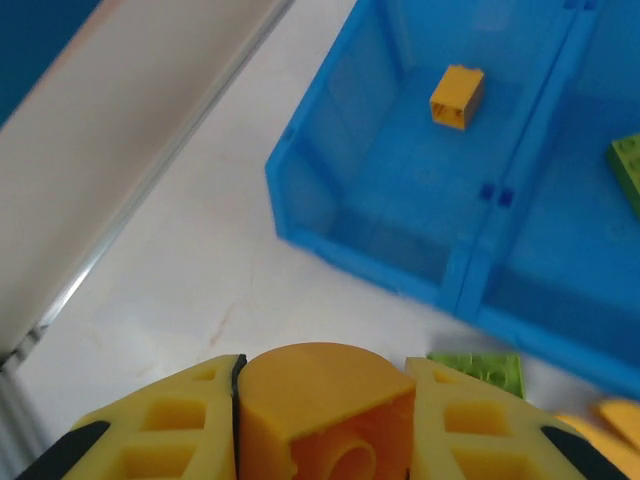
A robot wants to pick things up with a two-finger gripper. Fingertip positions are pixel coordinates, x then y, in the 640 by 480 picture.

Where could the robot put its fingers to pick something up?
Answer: [[424, 101], [494, 105]]

